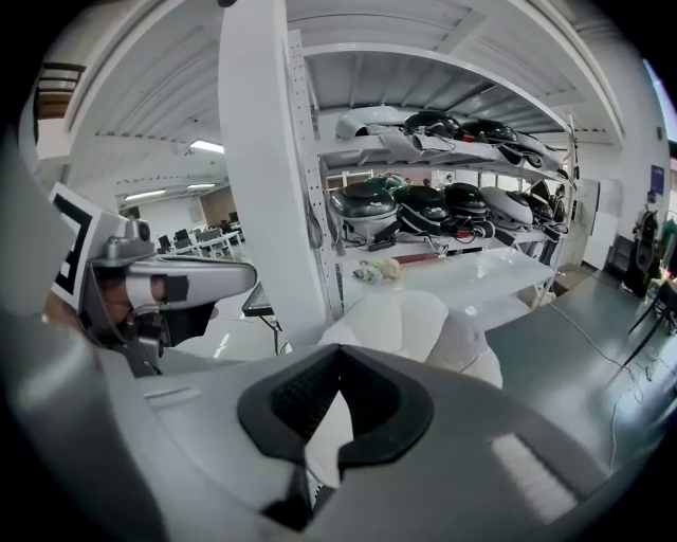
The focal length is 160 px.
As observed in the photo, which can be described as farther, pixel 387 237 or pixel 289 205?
pixel 387 237

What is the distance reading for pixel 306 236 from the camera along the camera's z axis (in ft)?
1.753

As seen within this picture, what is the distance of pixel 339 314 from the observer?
0.783m

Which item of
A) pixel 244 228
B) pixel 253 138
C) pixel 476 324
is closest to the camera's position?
pixel 253 138

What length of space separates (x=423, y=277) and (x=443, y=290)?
0.191 meters

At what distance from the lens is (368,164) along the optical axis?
0.955 m

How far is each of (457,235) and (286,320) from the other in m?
0.858

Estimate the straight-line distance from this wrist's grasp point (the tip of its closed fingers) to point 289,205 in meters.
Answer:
0.460

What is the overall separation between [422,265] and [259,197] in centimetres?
126.5

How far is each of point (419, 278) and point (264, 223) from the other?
1050 millimetres

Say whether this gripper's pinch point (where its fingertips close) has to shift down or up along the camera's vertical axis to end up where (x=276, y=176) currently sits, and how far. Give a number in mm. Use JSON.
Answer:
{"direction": "up", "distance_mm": 329}

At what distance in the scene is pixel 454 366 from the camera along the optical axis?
0.554m

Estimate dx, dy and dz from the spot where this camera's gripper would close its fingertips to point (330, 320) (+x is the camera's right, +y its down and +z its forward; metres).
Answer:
(-0.044, 0.197, 0.642)

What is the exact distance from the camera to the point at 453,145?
1.416 ft

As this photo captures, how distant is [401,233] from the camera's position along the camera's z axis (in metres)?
0.631

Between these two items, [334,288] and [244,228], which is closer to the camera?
[244,228]

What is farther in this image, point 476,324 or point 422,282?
point 422,282

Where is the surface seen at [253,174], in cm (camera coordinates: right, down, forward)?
(-26.9, -28.9, 41.1)

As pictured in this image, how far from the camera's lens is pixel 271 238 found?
1.660 ft

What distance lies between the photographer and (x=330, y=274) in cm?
68.0

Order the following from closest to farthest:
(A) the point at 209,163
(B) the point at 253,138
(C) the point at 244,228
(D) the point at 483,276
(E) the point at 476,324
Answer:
(B) the point at 253,138
(C) the point at 244,228
(E) the point at 476,324
(D) the point at 483,276
(A) the point at 209,163

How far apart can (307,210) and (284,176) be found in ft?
0.494

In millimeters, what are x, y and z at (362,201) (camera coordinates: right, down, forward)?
(87, -276, 628)

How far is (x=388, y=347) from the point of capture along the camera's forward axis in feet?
2.028

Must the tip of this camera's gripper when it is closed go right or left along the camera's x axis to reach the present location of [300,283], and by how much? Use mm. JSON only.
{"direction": "left", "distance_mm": 144}

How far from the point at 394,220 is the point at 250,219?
0.556 metres

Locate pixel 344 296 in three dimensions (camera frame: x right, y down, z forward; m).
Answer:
(0.020, 0.188, 1.039)
